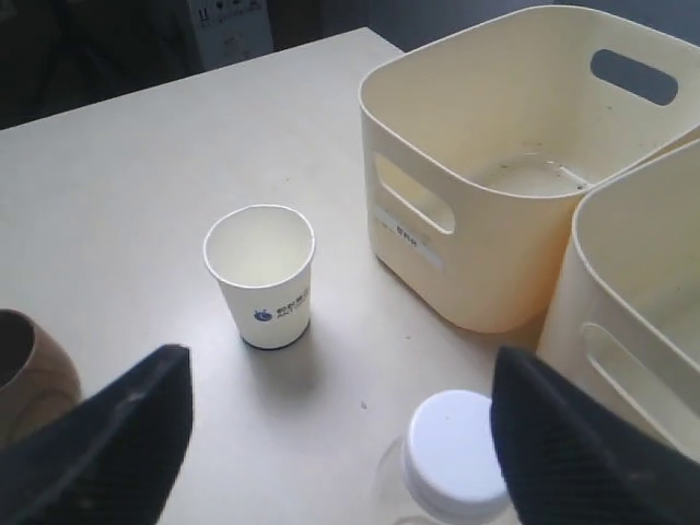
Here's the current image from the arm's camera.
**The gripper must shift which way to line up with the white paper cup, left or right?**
Compared with the jaws, the white paper cup is off to the left.

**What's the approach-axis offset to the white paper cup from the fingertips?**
Measured along the approach axis, the fingertips are short of the white paper cup by 25.4 cm.

